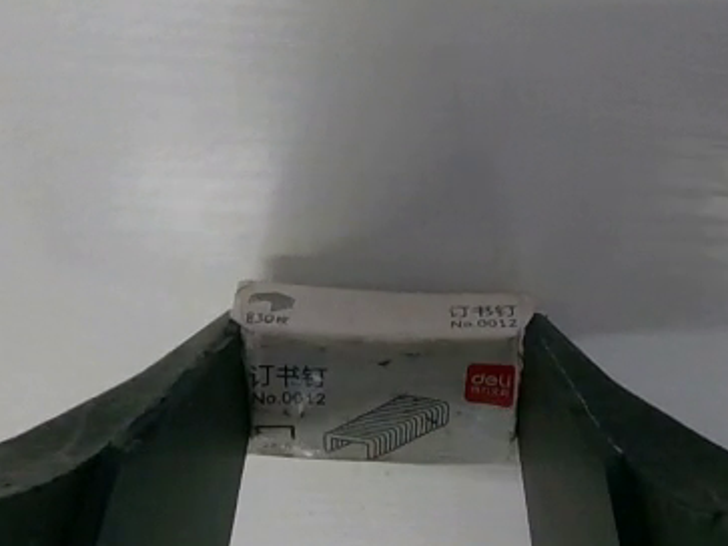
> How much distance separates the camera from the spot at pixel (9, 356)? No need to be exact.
Its depth is about 0.18m.
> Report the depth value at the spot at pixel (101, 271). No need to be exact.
The depth is 0.16m.
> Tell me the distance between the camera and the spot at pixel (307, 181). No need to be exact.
It's 0.14m away.
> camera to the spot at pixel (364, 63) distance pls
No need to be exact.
About 0.13m from the camera.
